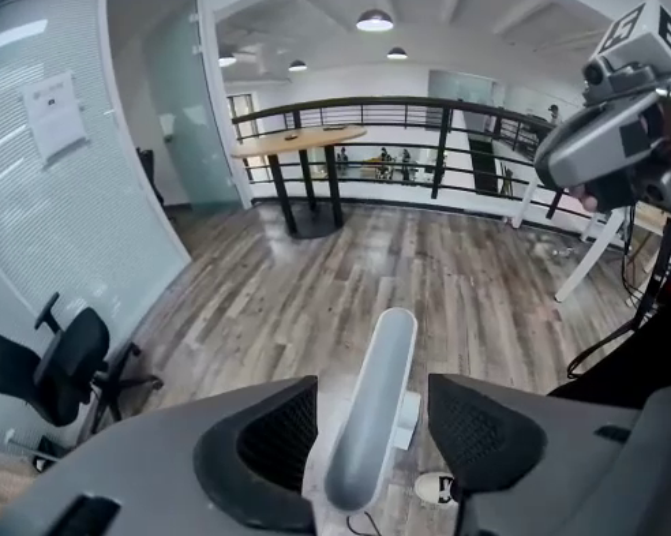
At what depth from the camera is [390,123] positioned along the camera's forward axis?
1.580 meters

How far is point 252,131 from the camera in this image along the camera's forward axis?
18.814 ft

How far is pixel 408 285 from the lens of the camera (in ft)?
3.872

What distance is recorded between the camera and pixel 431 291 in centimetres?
112.5

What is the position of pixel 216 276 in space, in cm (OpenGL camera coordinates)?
(-90.8, -5.6, -150.4)

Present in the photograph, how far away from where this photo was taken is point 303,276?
4.462ft

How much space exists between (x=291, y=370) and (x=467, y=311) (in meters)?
0.971

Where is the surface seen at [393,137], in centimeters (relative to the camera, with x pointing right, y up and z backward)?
(75.5, 186.3, -256.2)

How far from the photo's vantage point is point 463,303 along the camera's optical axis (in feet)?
3.348

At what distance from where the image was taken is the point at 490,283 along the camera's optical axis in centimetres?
109.0

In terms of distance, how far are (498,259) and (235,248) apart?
2.110 m

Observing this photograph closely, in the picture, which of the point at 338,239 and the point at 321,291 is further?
the point at 338,239

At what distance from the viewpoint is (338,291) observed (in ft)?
4.010

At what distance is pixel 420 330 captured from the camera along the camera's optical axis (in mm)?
952

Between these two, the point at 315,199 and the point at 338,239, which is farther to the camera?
the point at 315,199

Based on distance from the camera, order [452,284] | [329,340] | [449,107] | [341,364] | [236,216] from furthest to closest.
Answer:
[236,216]
[449,107]
[452,284]
[329,340]
[341,364]

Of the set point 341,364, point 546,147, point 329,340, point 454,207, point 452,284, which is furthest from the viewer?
point 454,207

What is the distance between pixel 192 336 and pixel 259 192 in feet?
5.809

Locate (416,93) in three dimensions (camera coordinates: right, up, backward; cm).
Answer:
(230.2, 556.5, -506.3)

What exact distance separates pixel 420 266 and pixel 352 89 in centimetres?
706.0

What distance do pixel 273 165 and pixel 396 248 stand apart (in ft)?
3.437

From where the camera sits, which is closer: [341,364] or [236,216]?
[341,364]

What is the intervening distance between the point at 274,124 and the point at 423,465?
7.667m
